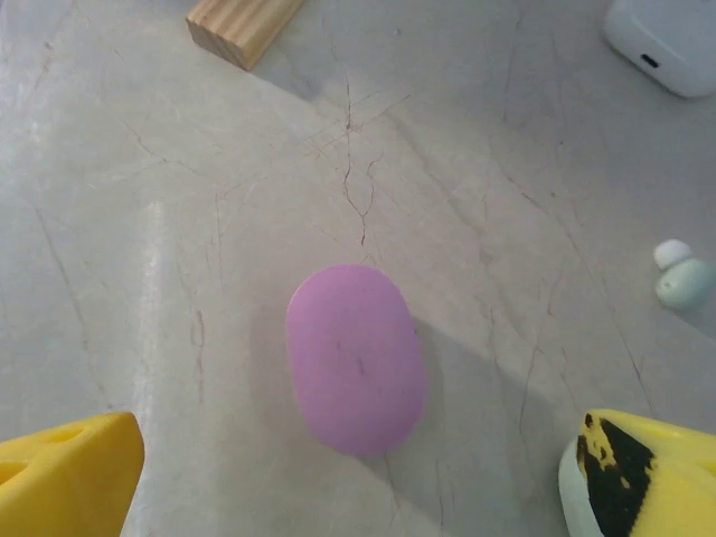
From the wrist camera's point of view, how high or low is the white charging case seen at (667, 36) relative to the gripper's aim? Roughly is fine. 80 mm up.
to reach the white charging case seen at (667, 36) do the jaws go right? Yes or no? Yes.
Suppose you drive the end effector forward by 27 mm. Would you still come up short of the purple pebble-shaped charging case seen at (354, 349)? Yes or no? Yes.
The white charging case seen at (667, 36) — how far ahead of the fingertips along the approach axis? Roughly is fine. 141 mm.
